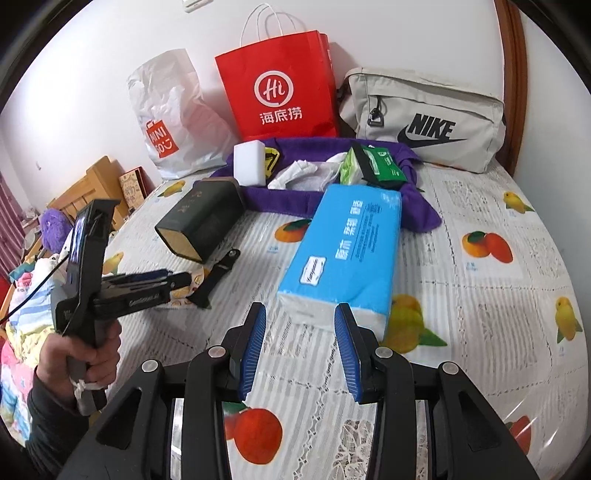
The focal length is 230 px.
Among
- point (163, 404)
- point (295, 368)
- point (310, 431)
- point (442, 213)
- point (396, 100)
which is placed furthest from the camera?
point (396, 100)

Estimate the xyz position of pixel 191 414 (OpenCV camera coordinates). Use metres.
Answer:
(-0.031, 0.046, 0.046)

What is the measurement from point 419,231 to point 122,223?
3.746 ft

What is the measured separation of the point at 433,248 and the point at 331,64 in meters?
0.48

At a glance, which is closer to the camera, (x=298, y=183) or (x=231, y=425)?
(x=231, y=425)

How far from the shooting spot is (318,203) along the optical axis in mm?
295

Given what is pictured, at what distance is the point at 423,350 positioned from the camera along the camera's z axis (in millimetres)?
167

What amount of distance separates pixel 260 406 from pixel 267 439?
32 mm

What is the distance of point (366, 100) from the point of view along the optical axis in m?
0.36

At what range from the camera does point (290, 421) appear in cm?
14.8

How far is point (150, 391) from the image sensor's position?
0.05 meters

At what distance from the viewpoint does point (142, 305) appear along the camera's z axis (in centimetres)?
16.5

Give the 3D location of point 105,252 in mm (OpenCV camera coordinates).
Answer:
(-434, 3, 368)

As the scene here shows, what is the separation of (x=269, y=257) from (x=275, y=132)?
334 millimetres

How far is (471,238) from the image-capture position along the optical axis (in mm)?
236

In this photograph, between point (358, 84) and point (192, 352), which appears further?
point (358, 84)

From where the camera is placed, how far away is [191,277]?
0.27 m

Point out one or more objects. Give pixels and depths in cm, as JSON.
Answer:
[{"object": "white Miniso bag", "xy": [174, 118], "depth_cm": 37.4}, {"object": "grey Nike bag", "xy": [425, 118], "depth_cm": 31.7}, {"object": "blue tissue pack", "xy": [349, 251], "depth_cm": 18.3}, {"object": "red paper bag", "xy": [281, 85], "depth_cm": 37.5}]
